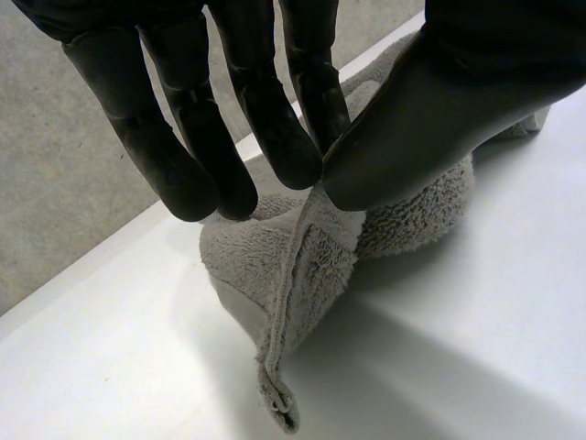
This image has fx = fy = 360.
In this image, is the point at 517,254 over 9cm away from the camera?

yes

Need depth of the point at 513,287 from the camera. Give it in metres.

approx. 0.151m

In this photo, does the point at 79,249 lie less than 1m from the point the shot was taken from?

yes

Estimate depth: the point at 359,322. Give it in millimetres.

approx. 173mm

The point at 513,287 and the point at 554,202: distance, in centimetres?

approx. 6.1cm

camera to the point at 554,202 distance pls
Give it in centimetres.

approx. 17.9cm

